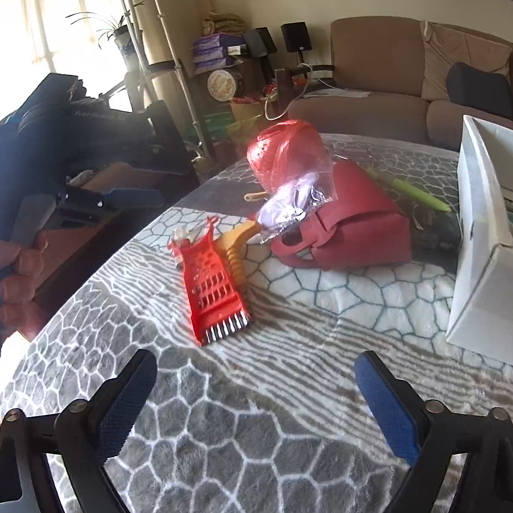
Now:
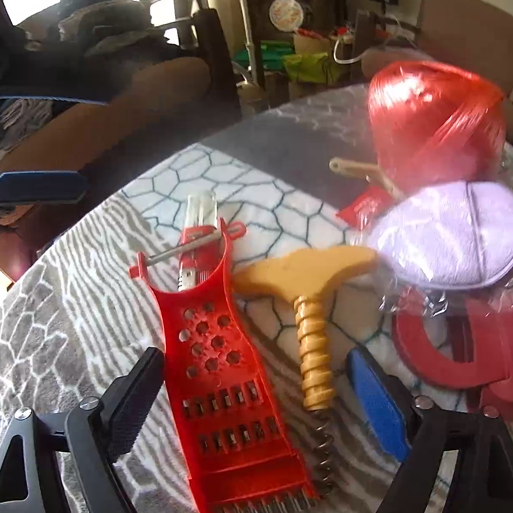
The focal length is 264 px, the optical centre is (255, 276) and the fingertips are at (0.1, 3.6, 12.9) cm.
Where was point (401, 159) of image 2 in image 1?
[267, 181]
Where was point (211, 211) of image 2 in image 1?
[186, 234]
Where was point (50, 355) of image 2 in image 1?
[106, 316]
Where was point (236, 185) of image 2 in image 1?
[197, 221]
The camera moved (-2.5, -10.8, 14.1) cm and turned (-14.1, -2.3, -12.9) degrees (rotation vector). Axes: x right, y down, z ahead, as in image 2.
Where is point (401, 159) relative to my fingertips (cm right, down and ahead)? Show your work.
In image 1: (267, 181)
Lens distortion: too large to triangulate
Depth by eye ≈ 12.2 cm
Right of the camera ≈ 8.3 cm
Down from the camera ≈ -6.6 cm
Offset = (right, down, depth) − fingertips = (8.3, -6.6, 12.2) − (0.1, 3.6, 12.9) = (8.2, -10.2, -0.7) cm
Between the fingers? no
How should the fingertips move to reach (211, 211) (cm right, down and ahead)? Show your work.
In image 1: (186, 234)
Lens distortion: small
With the camera's turn undone = (186, 234) rotated by (14.1, 2.3, 12.9) degrees = (212, 150)
Parallax in y = 150 − 211 = -61 px
Pixels from centre = 150 − 276 = -126 px
Depth = (focal length × move down − pixels from centre × move ahead) / parallax = (264 × (-10.8) − (-126) × 14.1) / (-61) = (-2851.2 − (-1776.6)) / (-61) = -1074.6 / (-61) = 17.6 cm
Right of the camera = (x − centre x) × depth / focal length = (211 − 255) × 17.6 / 264 = -2.9 cm
Down from the camera = (y − centre y) × depth / focal length = (211 − 276) × 17.6 / 264 = -4.3 cm
Offset = (right, down, depth) − fingertips = (-2.9, -4.3, 17.6) − (0.1, 3.6, 12.9) = (-3.0, -7.9, 4.7) cm
Between the fingers? no
